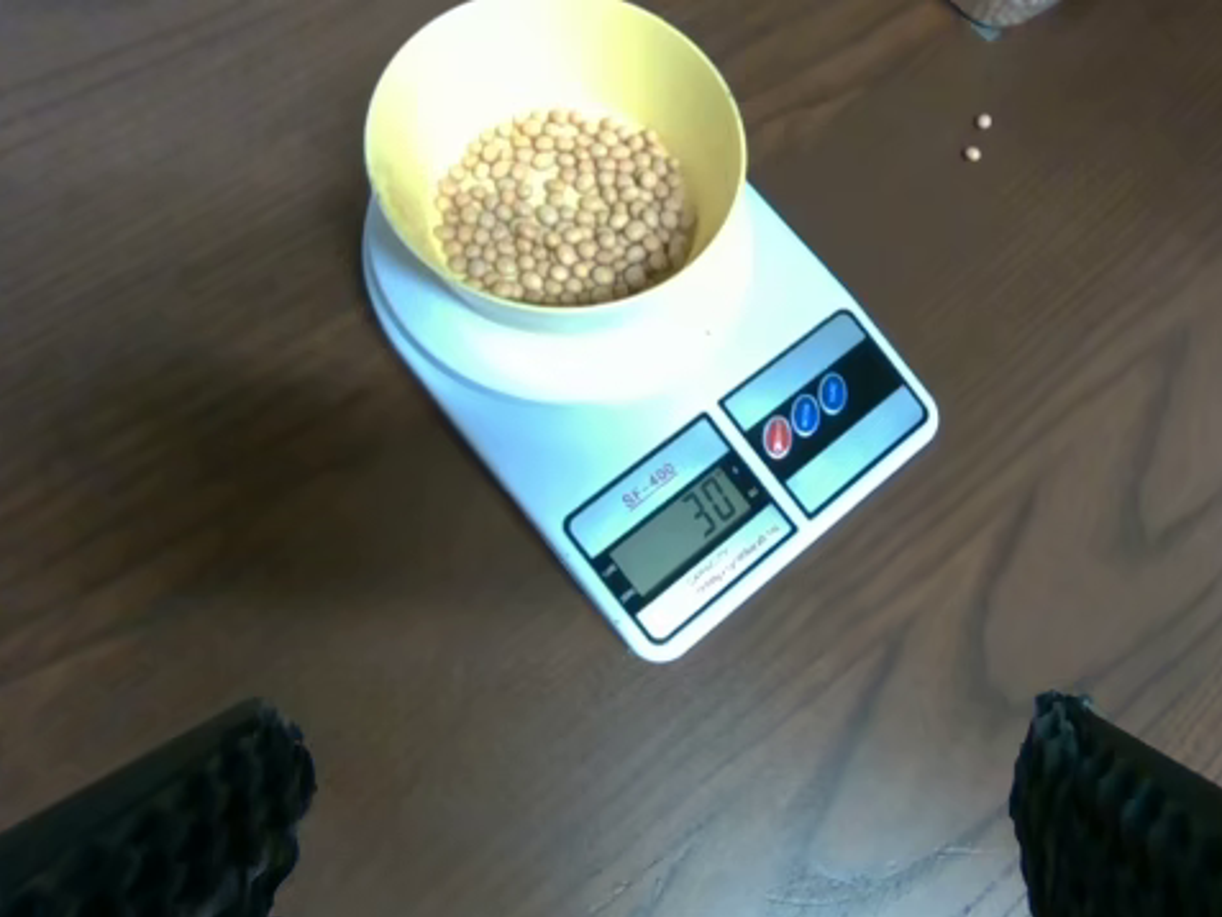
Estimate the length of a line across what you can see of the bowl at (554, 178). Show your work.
True size: about 11.8 cm
Edge pixels: (367, 166), (746, 166)
Apparent size = 746 - 367 = 379 px
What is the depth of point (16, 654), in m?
0.273
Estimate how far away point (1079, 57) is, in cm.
41.0
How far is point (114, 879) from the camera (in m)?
0.073
